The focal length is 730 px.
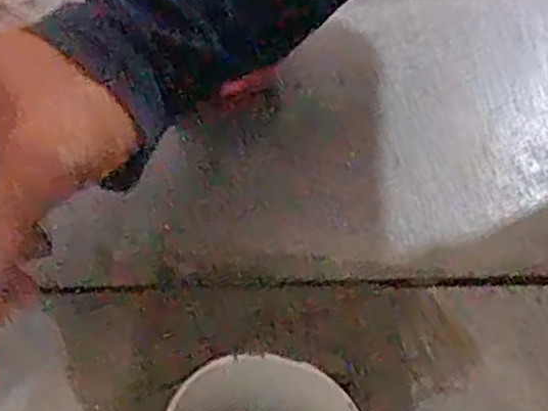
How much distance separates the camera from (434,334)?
13.08 inches

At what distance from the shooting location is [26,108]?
0.812 ft

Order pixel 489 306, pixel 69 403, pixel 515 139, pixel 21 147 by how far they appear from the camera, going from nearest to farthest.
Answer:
pixel 21 147
pixel 69 403
pixel 489 306
pixel 515 139

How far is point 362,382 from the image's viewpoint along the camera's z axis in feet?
1.031

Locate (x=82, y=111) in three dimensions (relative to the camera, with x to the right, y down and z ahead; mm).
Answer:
(-68, -33, 254)

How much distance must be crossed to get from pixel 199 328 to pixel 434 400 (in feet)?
0.348

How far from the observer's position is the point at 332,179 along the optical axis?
0.378 metres

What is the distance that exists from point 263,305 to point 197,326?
1.24 inches

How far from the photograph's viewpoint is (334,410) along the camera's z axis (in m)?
0.307

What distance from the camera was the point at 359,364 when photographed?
319 millimetres

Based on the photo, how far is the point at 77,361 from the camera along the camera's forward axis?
1.038 ft

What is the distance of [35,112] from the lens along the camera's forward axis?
0.816 ft

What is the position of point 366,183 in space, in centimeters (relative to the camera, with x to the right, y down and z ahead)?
(4.7, -1.1, 37.9)

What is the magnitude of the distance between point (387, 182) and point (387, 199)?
0.011m

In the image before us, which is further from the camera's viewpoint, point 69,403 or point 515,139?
point 515,139

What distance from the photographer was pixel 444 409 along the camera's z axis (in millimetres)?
315

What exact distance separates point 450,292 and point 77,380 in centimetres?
17.5

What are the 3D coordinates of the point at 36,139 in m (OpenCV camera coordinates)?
(-0.084, -0.023, 0.251)

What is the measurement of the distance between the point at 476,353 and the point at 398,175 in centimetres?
10.1

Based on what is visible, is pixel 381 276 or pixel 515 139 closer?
pixel 381 276

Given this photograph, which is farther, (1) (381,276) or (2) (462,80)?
(2) (462,80)

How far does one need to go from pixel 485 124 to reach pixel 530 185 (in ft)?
0.141

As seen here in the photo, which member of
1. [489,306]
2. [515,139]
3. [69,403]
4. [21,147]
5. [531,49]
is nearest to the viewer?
[21,147]
